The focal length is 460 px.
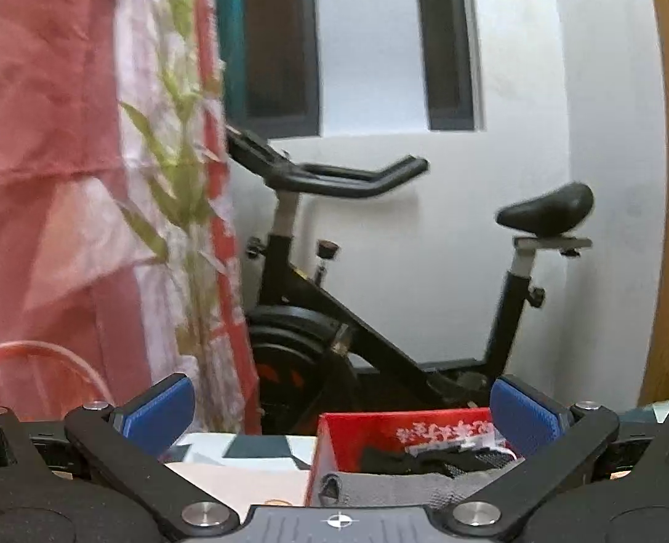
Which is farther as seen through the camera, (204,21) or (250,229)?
(250,229)

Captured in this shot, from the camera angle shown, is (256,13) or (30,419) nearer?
(30,419)

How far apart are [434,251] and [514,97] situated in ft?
1.70

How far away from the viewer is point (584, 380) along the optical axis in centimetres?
114.9

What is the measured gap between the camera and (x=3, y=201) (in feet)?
1.11

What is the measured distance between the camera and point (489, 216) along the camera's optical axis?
1.29m

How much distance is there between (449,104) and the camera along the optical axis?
1.36 meters

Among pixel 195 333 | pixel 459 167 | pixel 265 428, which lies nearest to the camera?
pixel 195 333

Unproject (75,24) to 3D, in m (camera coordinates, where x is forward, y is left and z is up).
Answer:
(0.417, 0.303, 0.287)

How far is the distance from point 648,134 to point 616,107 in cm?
16.7

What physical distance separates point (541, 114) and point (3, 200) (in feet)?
4.31

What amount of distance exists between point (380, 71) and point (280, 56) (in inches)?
13.41

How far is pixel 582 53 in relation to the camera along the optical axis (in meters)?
1.02

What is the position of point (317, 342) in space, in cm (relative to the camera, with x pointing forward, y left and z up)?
(111.1, 4.1, -17.3)

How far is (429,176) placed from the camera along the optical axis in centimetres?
128.6

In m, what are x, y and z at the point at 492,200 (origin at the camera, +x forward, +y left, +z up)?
(1.279, -0.461, 0.208)

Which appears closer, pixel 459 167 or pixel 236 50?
pixel 459 167

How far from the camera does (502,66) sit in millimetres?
1179

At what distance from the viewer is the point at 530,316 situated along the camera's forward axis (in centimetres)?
134.8

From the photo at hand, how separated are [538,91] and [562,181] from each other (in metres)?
0.28

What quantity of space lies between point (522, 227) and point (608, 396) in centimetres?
49.2

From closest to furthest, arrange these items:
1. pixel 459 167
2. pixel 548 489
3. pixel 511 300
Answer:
pixel 548 489 < pixel 511 300 < pixel 459 167

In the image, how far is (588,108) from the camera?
41.19 inches
